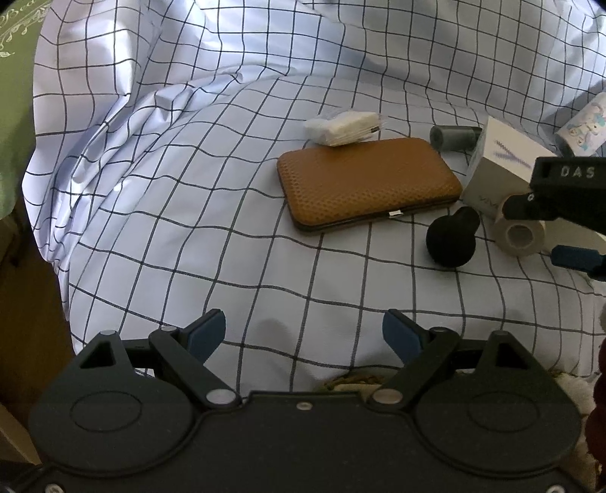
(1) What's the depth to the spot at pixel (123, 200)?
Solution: 22.2 cm
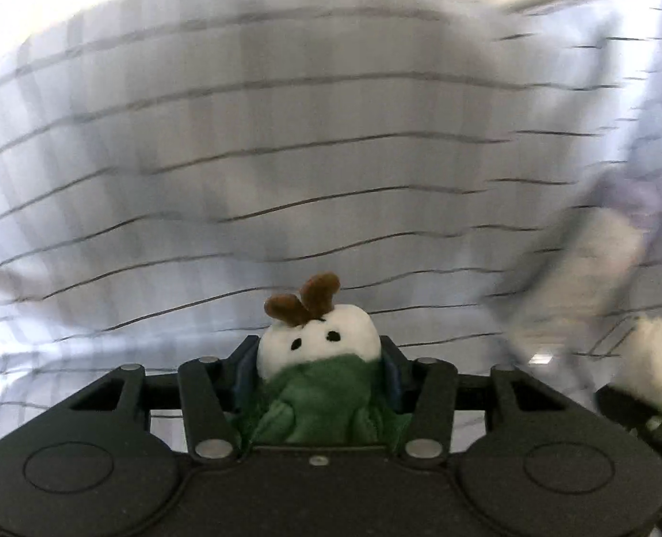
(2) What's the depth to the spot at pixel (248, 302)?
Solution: 30.6 cm
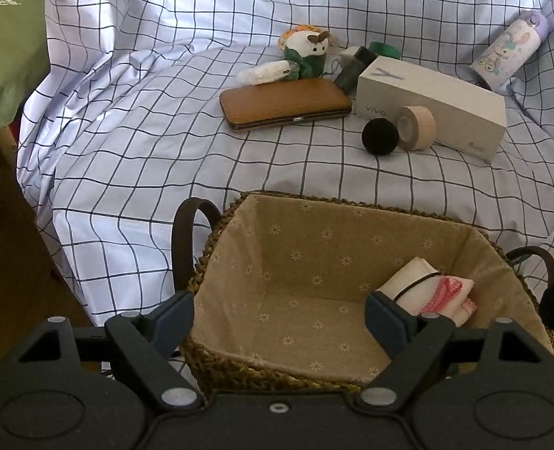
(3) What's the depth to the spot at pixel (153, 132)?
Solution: 36.5 cm
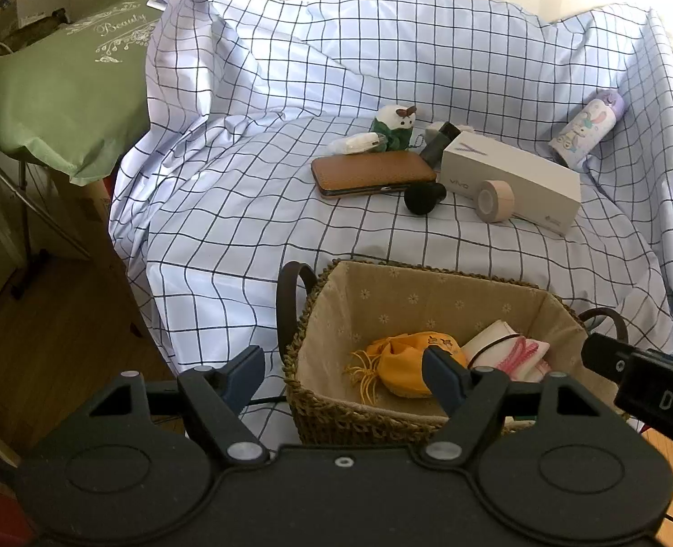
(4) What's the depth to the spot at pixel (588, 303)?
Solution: 28.2 cm
